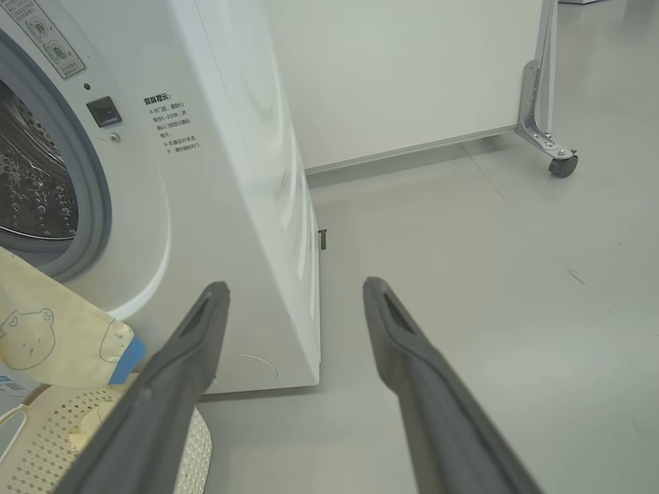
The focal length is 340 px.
Who is nearer to the camera, the caster at (561, 165) or the surface at (425, 174)?
caster at (561, 165)
Who is nearer to the camera, the surface at (270, 302) or the white panel at (408, 69)?
surface at (270, 302)
Who is nearer to the camera, the surface at (286, 322) or the surface at (151, 218)?
surface at (151, 218)
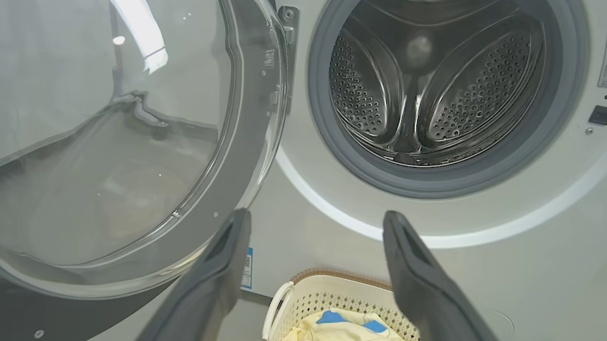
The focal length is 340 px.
Who is nearer to the camera, the surface at (328, 268) or the surface at (320, 125)?
surface at (320, 125)
